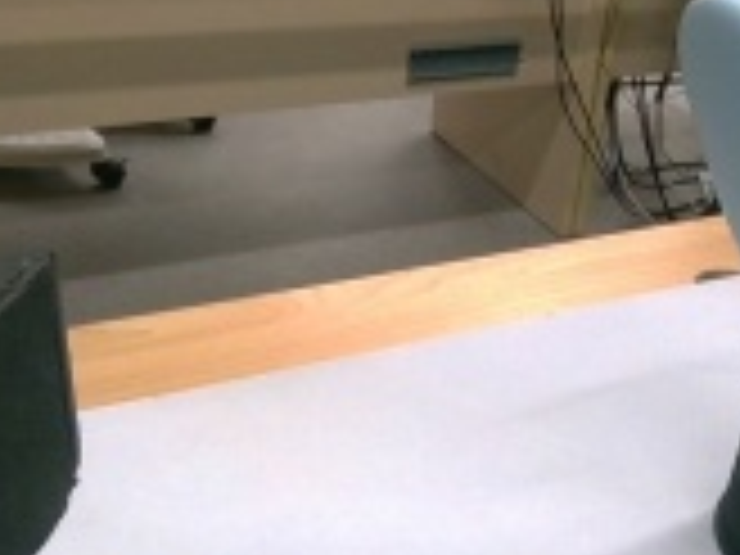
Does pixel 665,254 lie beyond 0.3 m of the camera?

Yes

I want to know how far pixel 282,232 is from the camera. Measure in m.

1.84 m

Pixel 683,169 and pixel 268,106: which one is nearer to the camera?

Pixel 268,106

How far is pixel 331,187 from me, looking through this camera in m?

2.03 m

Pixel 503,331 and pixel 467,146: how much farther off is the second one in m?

1.68 m

